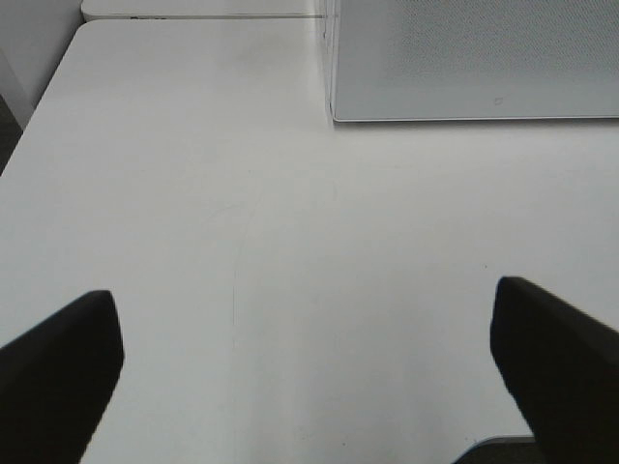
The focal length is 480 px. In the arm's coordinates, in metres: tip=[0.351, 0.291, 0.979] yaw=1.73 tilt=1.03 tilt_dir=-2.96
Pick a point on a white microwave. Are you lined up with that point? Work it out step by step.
White microwave: at (407, 60)
Spot straight below the gripper: below the picture
Offset right in the picture ≈ 0.097 m
Offset up in the picture ≈ 0.363 m
Picture right, in the arm's axes = (cos(yaw), sin(yaw)) = (cos(1.73), sin(1.73)) = (-0.159, 0.987)
Picture up, in the arm's axes = (-sin(yaw), cos(yaw)) = (-0.987, -0.159)
Move = offset right × picture right + offset up × picture up = 0.097 × (-0.159, 0.987) + 0.363 × (-0.987, -0.159) = (-0.374, 0.038) m
Target = tip + move = (0.351, 0.291) + (-0.374, 0.038) = (-0.023, 0.329) m
Distance to move = √((-0.374)² + 0.038²) = 0.376 m
Lined up (within 0.02 m)? 0.376 ≥ 0.02, so no
